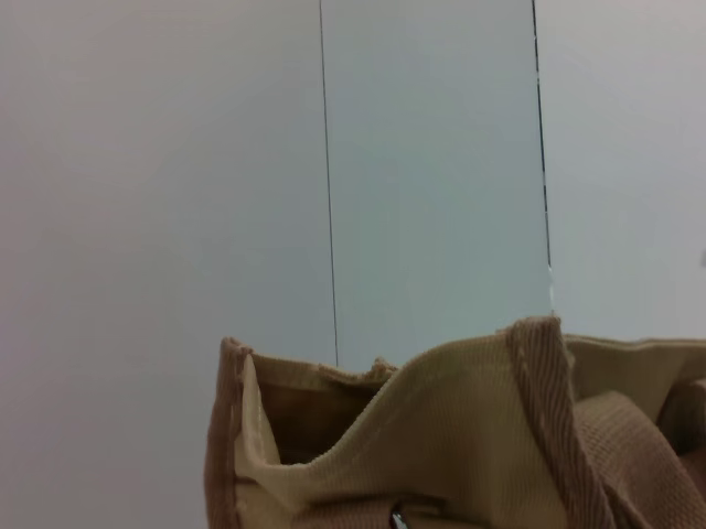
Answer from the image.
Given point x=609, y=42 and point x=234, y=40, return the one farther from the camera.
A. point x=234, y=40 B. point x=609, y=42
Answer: B
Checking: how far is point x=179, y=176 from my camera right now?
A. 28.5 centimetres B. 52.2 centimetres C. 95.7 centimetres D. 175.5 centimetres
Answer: B
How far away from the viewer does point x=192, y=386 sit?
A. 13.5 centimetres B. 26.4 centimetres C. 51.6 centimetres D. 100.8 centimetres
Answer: C
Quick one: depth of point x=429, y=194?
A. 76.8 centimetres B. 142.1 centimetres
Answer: A
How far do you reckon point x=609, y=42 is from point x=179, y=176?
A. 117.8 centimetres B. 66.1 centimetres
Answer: B
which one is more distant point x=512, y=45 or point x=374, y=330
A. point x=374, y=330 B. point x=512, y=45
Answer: B
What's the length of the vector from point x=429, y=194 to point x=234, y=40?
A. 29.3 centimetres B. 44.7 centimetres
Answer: A
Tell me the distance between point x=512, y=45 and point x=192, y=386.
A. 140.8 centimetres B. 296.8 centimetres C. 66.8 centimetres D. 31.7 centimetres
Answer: C
